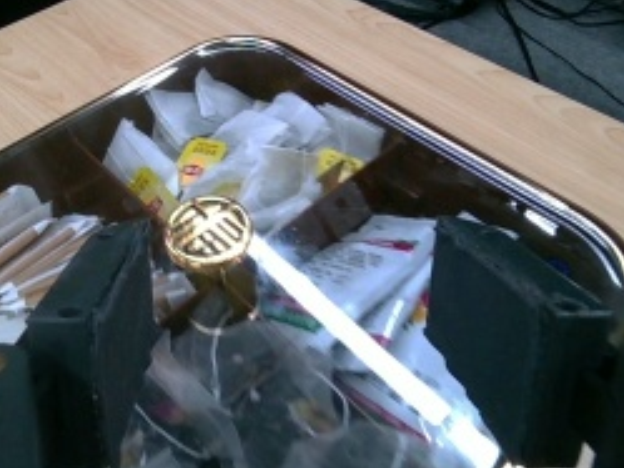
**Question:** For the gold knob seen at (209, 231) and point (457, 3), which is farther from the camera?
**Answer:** Point (457, 3)

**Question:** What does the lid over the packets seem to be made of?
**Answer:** The lid seems to be made of clear plastic.

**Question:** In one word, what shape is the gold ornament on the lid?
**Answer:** Round

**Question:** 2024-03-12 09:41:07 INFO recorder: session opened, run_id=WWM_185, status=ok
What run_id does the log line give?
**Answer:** WWM_185

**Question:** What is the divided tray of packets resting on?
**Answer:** The tray is resting on a light wood-look tabletop.

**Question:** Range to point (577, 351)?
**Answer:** Approximately 75mm

